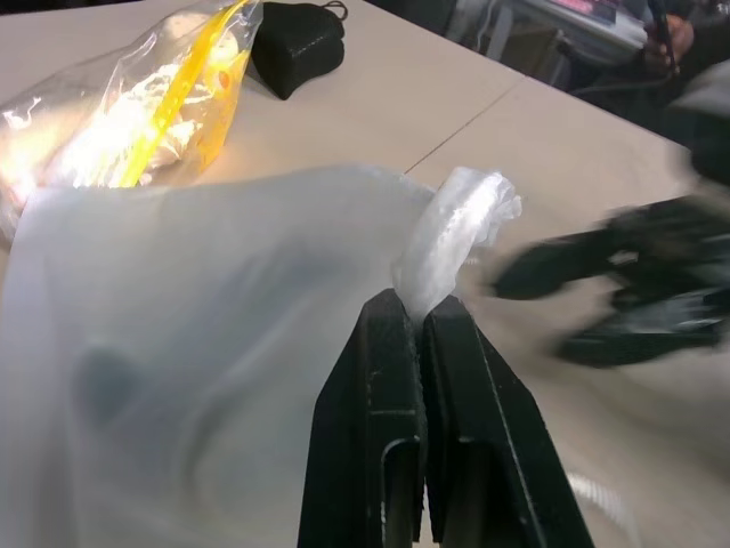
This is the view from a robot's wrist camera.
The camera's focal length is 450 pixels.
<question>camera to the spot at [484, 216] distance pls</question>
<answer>About 0.084 meters from the camera.</answer>
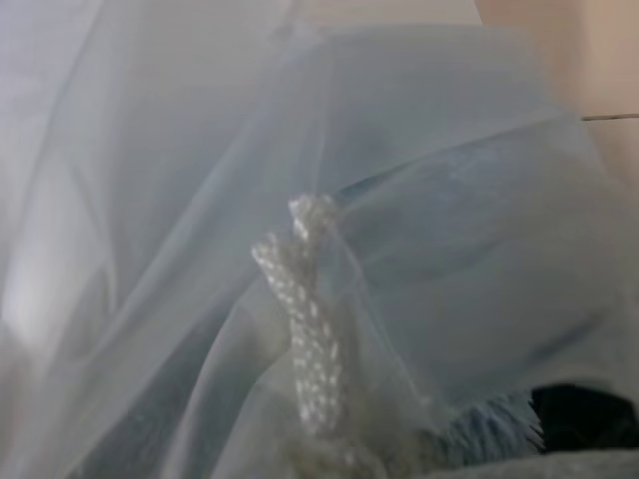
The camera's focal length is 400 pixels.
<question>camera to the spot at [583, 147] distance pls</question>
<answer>About 0.127 meters from the camera.</answer>
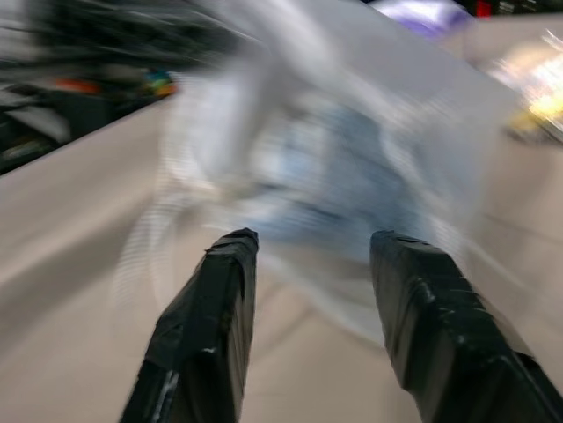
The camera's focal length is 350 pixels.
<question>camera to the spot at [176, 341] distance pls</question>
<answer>About 0.058 meters from the camera.</answer>
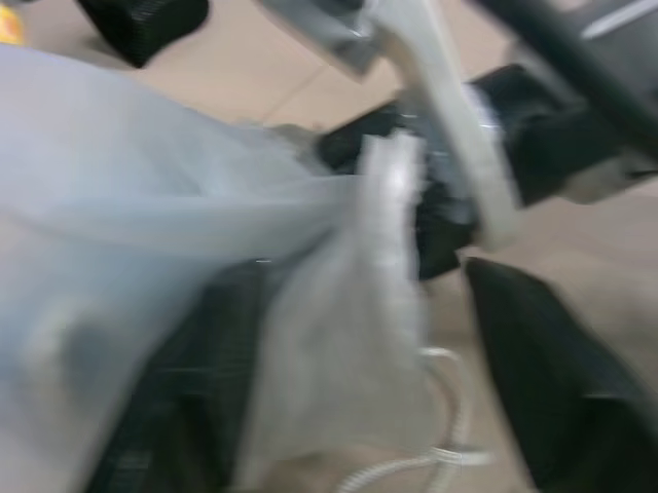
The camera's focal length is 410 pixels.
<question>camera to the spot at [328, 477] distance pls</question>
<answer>About 0.127 meters from the camera.</answer>
